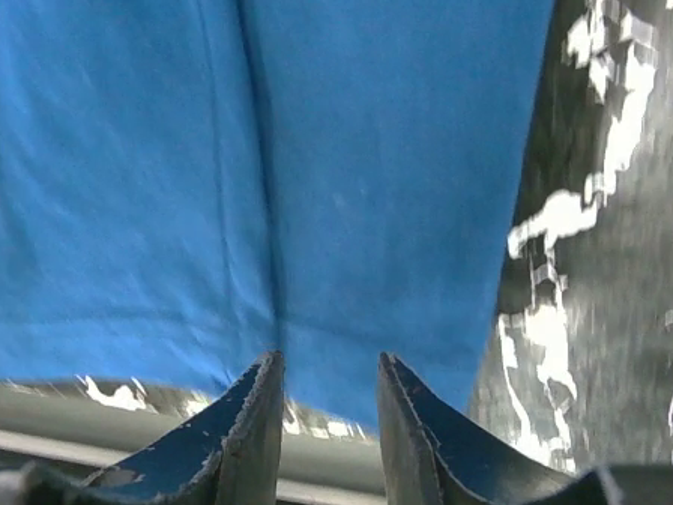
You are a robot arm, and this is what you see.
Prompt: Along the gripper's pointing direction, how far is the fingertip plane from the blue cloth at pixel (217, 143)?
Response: about 46mm

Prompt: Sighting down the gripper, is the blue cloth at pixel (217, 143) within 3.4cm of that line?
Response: no

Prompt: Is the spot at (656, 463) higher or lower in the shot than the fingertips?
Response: lower

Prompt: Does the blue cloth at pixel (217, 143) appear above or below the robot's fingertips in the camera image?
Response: above

